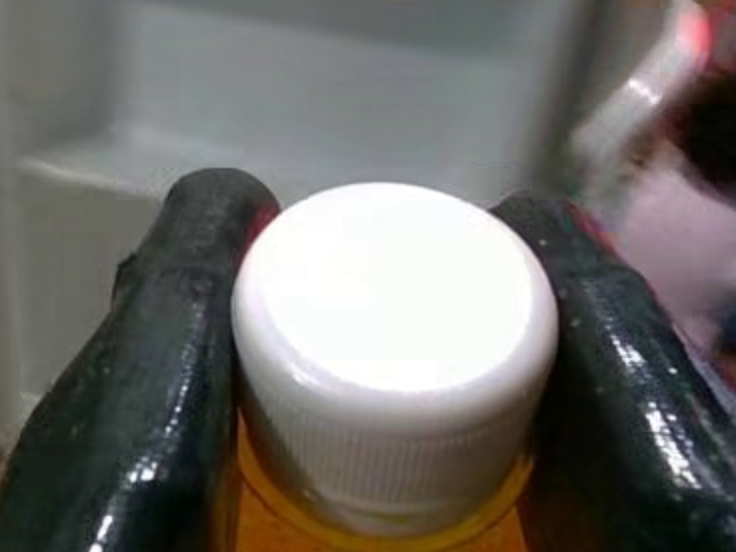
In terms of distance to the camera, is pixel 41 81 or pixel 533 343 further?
pixel 41 81

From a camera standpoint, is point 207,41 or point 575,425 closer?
point 575,425

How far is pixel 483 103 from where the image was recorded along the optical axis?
0.546 m

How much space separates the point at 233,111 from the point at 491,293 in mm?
527

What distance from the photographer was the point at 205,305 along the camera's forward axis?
0.223ft

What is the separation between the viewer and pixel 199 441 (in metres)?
0.059

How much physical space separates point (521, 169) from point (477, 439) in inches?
17.99

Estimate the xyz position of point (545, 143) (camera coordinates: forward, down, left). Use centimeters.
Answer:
(50.4, -8.2, -10.8)

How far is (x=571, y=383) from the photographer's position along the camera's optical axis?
7.1 cm

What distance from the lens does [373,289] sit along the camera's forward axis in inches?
2.76

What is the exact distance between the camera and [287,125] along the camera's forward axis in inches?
22.55

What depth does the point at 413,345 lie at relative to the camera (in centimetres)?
6.6

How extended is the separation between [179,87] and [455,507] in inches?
21.20

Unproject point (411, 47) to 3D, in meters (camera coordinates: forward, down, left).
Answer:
(0.532, -0.152, -0.028)

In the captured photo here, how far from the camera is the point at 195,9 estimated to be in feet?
1.754

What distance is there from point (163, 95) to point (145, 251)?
0.526 metres

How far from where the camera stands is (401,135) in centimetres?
56.9

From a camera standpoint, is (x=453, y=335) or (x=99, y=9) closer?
(x=453, y=335)

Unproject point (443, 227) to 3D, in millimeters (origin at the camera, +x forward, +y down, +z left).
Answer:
(78, -5, -7)

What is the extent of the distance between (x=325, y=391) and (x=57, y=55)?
1.785 ft
